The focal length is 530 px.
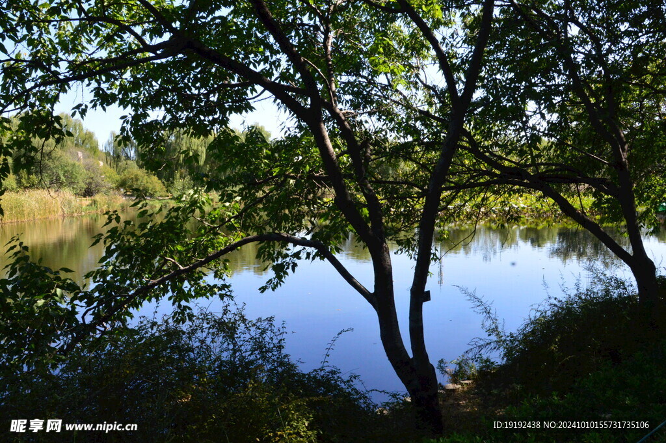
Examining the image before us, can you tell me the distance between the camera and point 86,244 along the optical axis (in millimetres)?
20234

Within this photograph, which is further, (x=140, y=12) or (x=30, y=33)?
(x=140, y=12)

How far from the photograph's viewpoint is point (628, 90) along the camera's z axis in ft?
24.7

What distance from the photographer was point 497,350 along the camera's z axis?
9.31 meters

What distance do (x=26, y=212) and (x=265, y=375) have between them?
24.9 meters

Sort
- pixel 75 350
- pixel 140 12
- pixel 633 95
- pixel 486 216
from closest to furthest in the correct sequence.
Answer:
pixel 75 350 < pixel 140 12 < pixel 633 95 < pixel 486 216

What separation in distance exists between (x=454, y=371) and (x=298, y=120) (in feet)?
16.4

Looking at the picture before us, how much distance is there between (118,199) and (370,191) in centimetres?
3669

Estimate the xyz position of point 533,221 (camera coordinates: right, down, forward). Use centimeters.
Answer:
(606, 0, 1595)

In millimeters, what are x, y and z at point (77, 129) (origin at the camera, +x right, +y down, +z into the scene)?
(-19310, -6968, 39812)

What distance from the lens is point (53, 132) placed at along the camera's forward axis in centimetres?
514

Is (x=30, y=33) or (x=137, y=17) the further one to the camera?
(x=137, y=17)

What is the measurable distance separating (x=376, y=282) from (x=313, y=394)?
141 centimetres

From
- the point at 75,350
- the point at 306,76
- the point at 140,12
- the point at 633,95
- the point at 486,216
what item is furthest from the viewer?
the point at 486,216

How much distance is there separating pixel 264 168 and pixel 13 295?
321 centimetres

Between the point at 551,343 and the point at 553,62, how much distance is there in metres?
3.70

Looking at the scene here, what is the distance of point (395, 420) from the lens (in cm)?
546

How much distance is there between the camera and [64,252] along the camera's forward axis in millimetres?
18000

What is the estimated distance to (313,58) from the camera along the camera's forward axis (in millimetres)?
7035

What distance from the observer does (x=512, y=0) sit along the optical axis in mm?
6875

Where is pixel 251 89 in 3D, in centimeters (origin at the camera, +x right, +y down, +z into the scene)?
(-102, -165, 661)

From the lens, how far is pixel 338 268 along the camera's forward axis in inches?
237

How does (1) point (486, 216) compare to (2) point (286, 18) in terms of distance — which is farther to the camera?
(1) point (486, 216)
